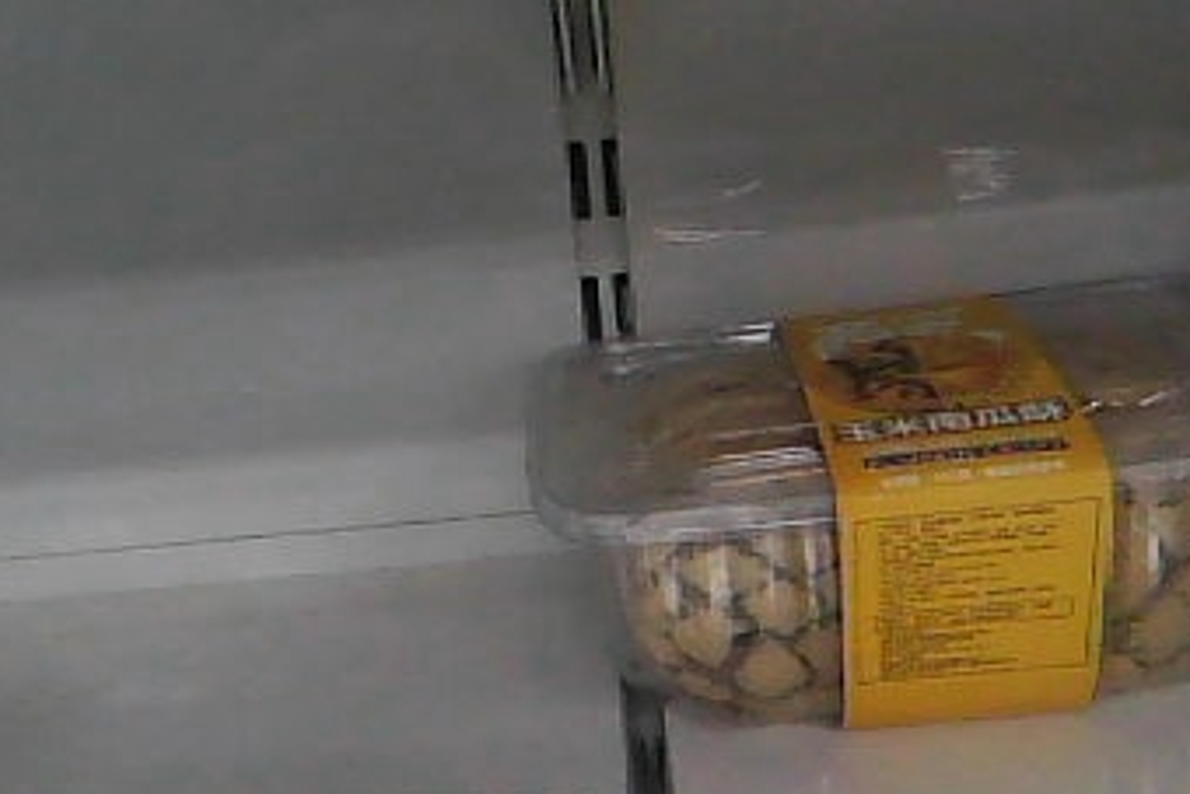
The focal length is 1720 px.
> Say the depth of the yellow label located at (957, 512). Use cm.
about 47.4 centimeters
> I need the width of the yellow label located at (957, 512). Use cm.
about 7.4 centimeters
